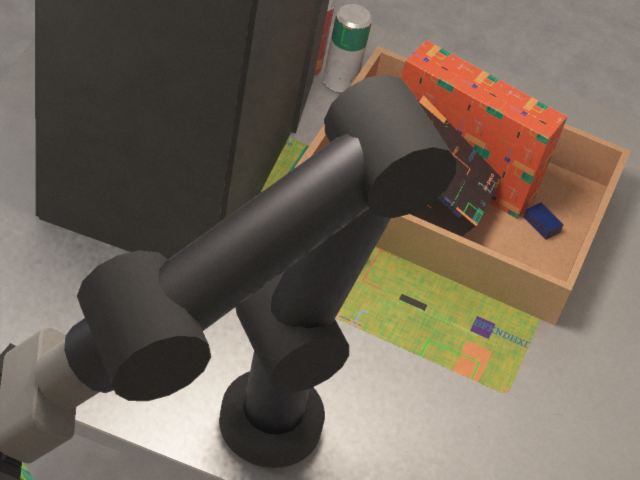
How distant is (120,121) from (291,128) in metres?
0.40

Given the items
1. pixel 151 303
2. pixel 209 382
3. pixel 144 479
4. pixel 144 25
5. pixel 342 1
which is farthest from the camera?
pixel 342 1

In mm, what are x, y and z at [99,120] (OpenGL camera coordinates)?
(-264, 143, -1637)

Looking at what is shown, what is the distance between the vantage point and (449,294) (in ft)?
6.00

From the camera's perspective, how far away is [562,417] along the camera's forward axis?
1725 mm

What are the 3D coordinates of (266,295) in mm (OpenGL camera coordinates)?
(-58, -60, -1484)

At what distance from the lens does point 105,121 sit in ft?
5.36

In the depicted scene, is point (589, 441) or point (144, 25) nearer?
point (144, 25)

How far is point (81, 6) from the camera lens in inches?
59.74

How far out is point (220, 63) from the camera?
1511mm

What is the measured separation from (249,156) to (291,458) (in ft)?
1.25

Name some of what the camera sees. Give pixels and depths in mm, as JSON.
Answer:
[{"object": "can", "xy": [347, 46], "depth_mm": 1987}, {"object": "block", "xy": [543, 220], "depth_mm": 1918}]

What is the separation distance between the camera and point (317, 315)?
4.729 feet

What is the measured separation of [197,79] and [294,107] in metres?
0.41

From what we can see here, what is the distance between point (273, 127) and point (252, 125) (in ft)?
0.53

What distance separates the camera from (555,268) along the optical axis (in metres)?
1.89

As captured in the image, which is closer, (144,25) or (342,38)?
(144,25)

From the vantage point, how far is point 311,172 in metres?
1.28
